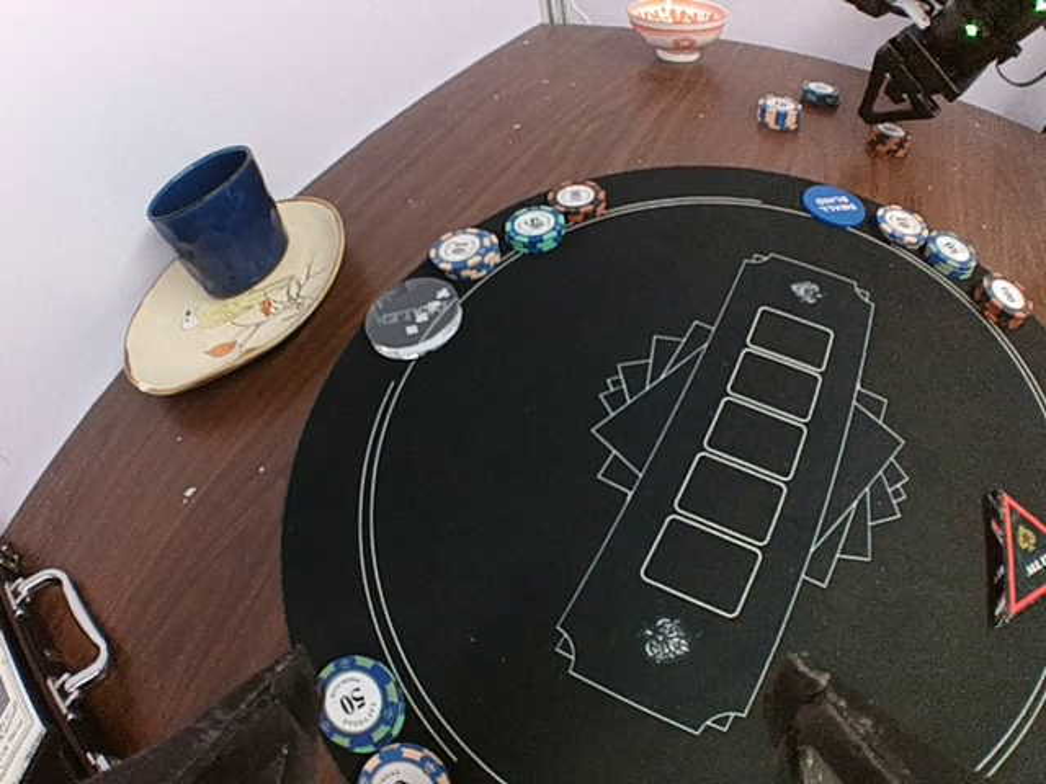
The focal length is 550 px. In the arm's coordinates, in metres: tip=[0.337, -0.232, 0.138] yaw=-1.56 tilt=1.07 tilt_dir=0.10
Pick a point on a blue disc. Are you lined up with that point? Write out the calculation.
Blue disc: pixel (837, 208)
Going straight down, the gripper lands at: (592, 728)
Gap right in the image ≈ 0.196 m
Gap up in the image ≈ 0.306 m
Image right, in the arm's axes = (cos(yaw), sin(yaw)) = (cos(-1.56), sin(-1.56)) = (0.011, -1.000)
Image up, in the arm's axes = (-sin(yaw), cos(yaw)) = (1.000, 0.011)
Move = gap right · image right + gap up · image up = 0.196 · (0.011, -1.000) + 0.306 · (1.000, 0.011) = (0.308, -0.193) m
Goal = tip + move = (0.337, -0.232) + (0.308, -0.193) = (0.645, -0.425) m
Length of the move = √(0.308² + (-0.193)²) = 0.363 m
Lined up (within 0.02 m)? 0.363 ≥ 0.02, so no
